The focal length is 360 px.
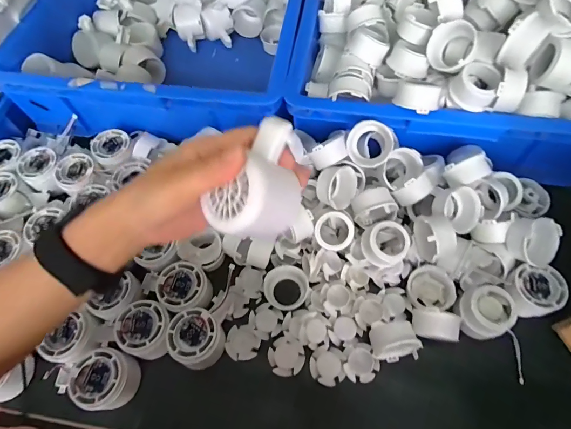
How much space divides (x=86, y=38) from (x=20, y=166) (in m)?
0.265

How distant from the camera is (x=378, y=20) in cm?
47.1

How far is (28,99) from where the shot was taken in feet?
1.696

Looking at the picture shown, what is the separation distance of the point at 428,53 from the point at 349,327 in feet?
1.110

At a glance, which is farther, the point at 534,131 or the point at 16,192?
the point at 16,192

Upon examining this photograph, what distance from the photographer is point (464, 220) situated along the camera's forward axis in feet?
1.427

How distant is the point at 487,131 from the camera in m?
0.430

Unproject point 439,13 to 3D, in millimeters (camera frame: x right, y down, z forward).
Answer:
(181, -236, 421)

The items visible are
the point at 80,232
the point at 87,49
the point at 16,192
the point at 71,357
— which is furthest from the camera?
the point at 87,49

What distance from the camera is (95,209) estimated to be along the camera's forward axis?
26.6 centimetres

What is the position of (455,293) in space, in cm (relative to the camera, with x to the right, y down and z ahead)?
(20.1, 9.3, 42.3)

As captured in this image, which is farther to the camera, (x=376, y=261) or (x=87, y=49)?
(x=87, y=49)

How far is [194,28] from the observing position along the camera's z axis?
639 millimetres

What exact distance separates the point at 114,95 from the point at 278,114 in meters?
0.221

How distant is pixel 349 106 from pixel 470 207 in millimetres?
189

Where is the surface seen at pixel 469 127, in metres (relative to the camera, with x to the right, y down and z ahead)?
(0.223, -0.105, 0.434)

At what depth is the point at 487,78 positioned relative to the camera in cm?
42.1

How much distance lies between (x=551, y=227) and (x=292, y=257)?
0.301m

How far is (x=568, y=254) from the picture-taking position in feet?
1.672

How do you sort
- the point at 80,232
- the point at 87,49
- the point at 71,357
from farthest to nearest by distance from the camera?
the point at 87,49
the point at 71,357
the point at 80,232

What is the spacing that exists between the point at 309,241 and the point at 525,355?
0.275m

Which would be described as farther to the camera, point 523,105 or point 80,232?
point 523,105

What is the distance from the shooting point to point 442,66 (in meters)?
0.427
